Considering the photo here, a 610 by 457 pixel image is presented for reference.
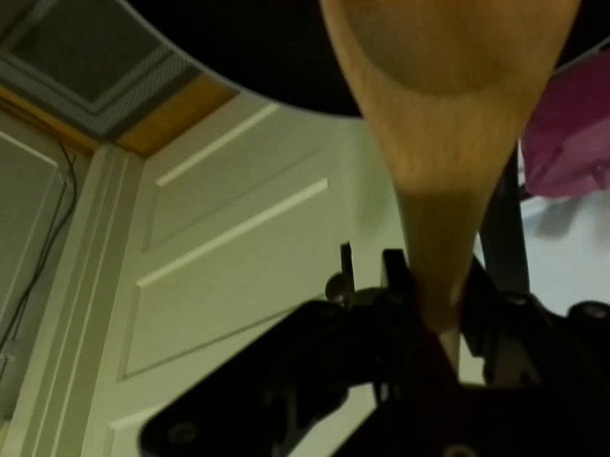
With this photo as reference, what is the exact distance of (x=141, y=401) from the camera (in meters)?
1.071

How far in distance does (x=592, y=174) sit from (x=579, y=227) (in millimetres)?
126

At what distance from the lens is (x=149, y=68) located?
1230 mm

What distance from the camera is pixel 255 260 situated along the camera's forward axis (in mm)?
1014

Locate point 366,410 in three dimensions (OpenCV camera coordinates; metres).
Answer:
(0.093, 0.273, 0.691)

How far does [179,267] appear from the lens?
1.207 metres

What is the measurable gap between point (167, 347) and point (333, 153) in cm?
58.3

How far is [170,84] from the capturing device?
1.271 meters

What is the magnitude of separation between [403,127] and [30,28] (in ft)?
4.341

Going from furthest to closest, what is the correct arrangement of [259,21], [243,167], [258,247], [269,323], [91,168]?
[91,168]
[243,167]
[258,247]
[269,323]
[259,21]

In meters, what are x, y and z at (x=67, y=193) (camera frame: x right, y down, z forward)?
(-0.720, -0.106, 1.488)

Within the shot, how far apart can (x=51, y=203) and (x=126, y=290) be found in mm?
379

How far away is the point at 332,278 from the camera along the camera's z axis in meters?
0.789

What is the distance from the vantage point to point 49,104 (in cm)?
136.9

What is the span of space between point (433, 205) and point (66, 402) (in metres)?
1.250

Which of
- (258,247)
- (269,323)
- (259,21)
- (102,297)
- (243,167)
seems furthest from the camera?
(102,297)

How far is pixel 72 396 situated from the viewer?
1162mm

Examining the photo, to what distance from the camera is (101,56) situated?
1.212 metres

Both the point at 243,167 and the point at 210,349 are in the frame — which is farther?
the point at 243,167

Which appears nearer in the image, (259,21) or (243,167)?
(259,21)

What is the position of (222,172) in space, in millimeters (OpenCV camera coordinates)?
(-209, -143, 1221)

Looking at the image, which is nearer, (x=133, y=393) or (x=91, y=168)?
(x=133, y=393)

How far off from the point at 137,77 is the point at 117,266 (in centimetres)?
52.9
